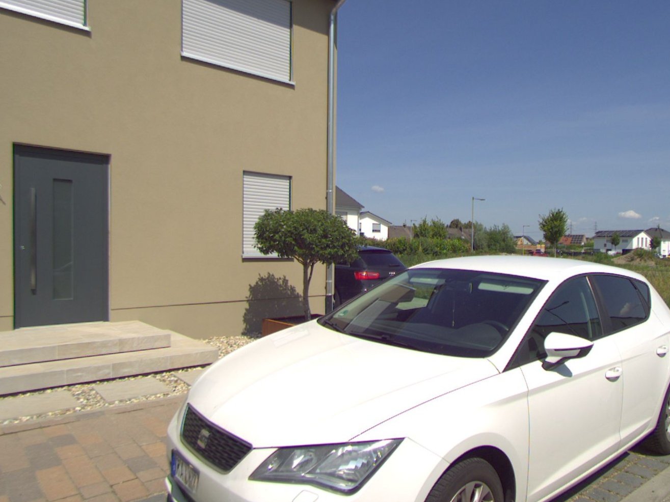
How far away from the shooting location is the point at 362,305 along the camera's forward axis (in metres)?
3.63

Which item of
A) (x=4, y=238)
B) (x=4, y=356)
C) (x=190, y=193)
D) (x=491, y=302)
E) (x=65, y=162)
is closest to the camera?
(x=491, y=302)

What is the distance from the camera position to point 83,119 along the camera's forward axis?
6.82 m

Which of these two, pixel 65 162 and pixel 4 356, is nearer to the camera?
pixel 4 356

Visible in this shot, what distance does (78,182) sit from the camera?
6.88 meters

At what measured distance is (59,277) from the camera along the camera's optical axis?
22.3ft

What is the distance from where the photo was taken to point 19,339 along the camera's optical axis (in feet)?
18.9

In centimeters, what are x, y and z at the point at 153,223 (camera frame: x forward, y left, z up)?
(736, 256, 38)

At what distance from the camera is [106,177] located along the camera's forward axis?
7045mm

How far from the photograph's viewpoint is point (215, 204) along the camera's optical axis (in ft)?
26.0

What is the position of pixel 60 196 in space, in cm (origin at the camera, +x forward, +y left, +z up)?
(682, 354, 68)

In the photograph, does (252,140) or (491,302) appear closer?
(491,302)

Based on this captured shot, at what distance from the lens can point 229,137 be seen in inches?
318

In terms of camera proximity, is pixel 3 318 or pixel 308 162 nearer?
pixel 3 318

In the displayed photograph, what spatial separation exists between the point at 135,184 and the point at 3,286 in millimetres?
1985

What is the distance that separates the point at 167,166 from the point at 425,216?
58531 millimetres

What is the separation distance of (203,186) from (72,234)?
74.0 inches

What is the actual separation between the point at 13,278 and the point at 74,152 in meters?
1.69

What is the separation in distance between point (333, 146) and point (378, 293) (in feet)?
19.3

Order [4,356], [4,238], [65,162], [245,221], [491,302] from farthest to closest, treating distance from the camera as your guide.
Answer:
[245,221] > [65,162] > [4,238] > [4,356] > [491,302]

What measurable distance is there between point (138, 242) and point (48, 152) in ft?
4.94

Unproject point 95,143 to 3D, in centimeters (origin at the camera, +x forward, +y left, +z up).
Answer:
(690, 314, 136)

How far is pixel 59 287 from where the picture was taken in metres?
6.80
